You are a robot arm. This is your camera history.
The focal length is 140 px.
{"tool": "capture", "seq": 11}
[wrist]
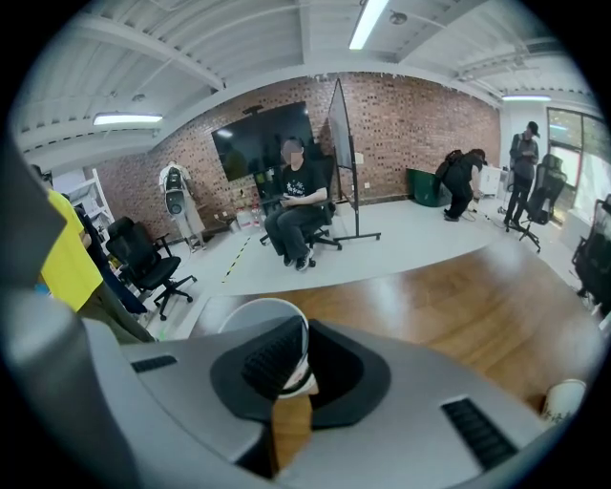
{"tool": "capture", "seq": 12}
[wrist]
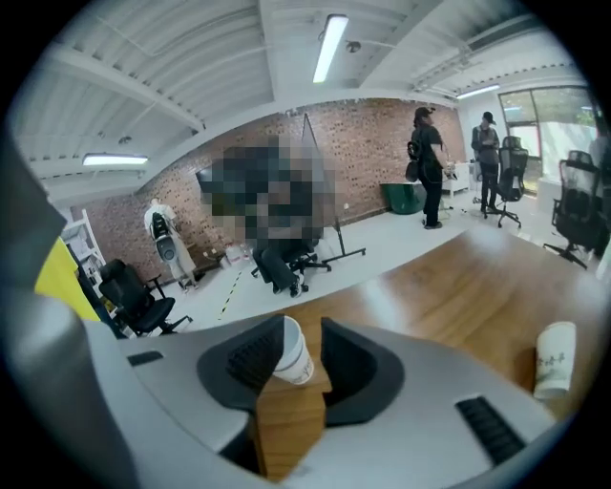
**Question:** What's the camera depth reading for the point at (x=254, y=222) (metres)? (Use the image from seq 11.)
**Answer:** 2.48 m.

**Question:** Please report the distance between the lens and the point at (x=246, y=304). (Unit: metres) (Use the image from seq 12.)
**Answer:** 1.55 m.

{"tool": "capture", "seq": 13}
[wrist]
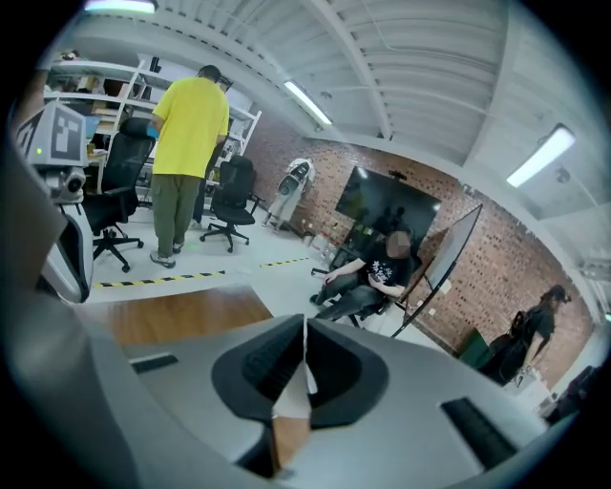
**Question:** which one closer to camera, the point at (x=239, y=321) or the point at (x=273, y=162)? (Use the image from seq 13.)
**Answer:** The point at (x=239, y=321).

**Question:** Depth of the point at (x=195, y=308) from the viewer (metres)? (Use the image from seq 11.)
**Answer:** 1.24 m.

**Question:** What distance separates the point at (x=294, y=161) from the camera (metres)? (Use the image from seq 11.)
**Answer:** 1.16 m.

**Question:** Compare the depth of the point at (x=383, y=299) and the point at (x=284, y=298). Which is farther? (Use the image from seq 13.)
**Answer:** The point at (x=284, y=298).

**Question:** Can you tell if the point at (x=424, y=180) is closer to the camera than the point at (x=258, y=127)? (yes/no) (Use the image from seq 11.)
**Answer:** No.

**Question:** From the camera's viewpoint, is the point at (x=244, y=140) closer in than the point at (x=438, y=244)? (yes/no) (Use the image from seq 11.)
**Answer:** No.

